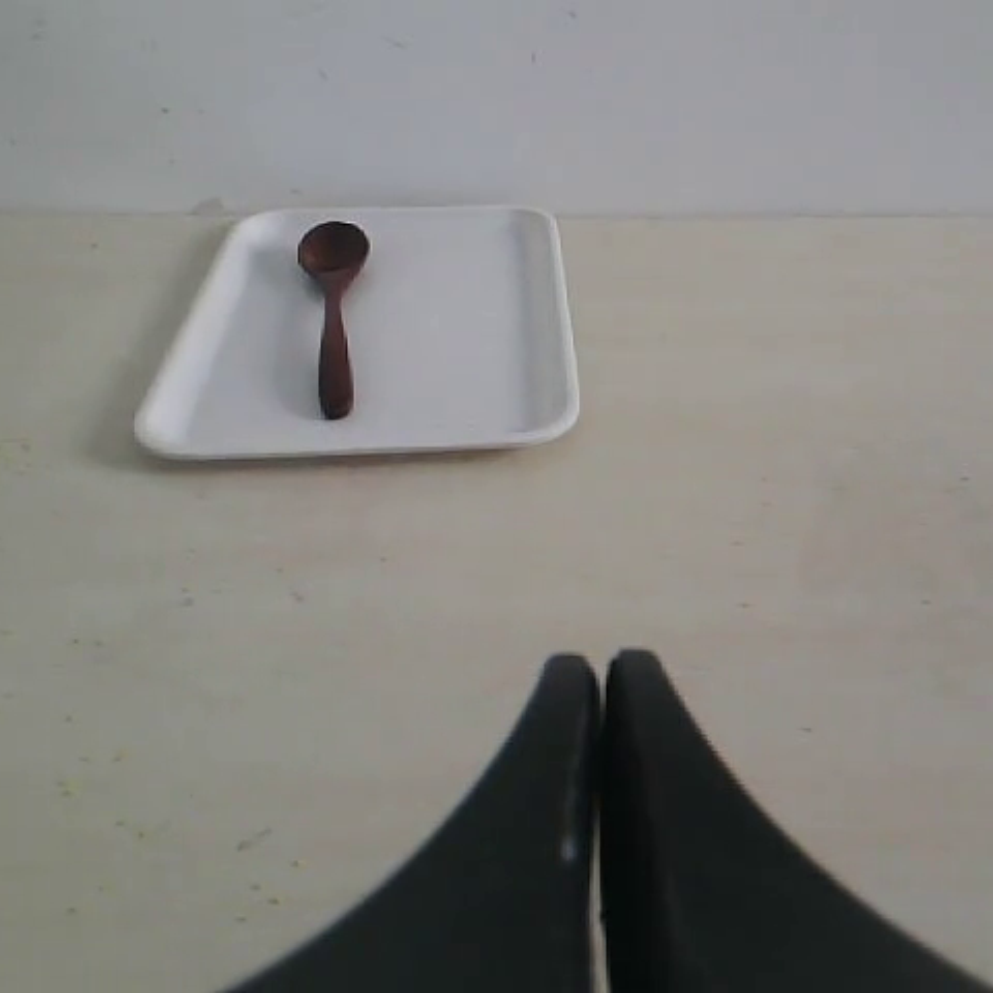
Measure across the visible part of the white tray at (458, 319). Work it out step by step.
Actual span ≈ 19.5 cm
Opposite edges: (178, 336), (569, 325)
Span in pixels = √((569 - 178)² + (336 - 325)²) = 391 px
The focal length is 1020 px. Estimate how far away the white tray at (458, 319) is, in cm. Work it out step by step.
Distance from the camera = focal length × actual span / span in pixels = 1020 × 19.5 / 391 = 50.9 cm
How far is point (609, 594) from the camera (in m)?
0.384
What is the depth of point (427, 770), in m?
0.320
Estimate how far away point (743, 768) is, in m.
0.322
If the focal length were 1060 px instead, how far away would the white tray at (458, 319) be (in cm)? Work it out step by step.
Distance from the camera = focal length × actual span / span in pixels = 1060 × 19.5 / 391 = 52.9 cm
